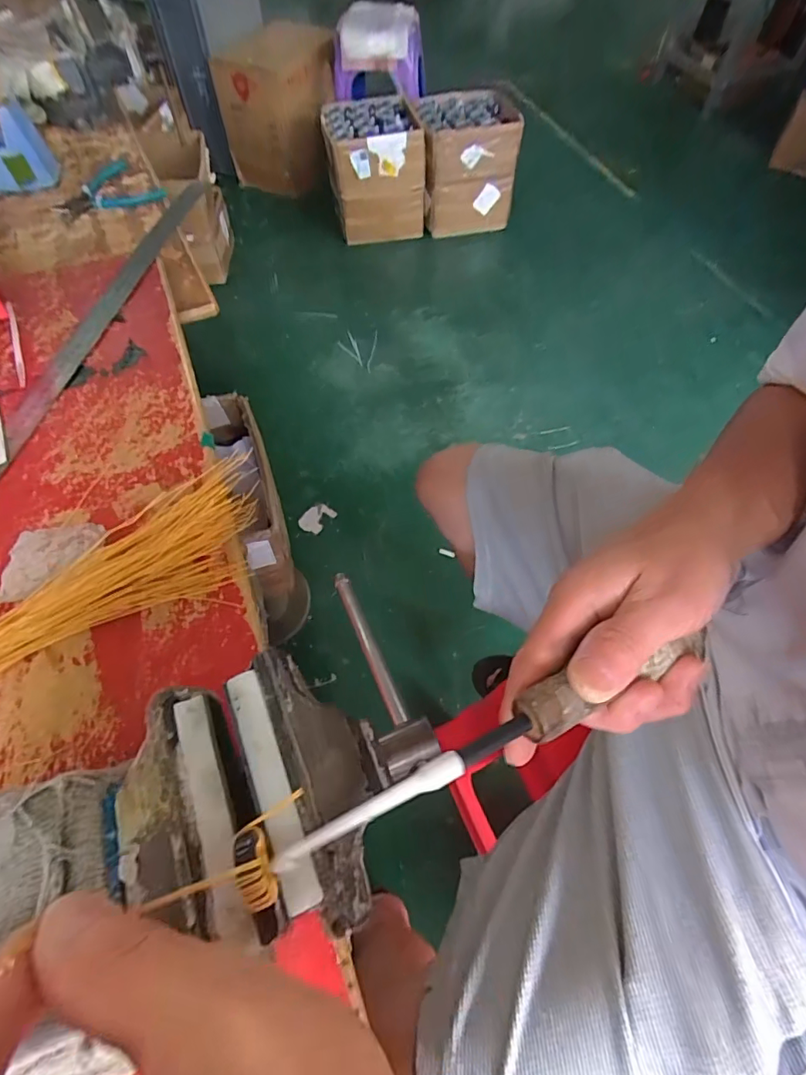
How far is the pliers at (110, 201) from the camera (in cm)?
73.1
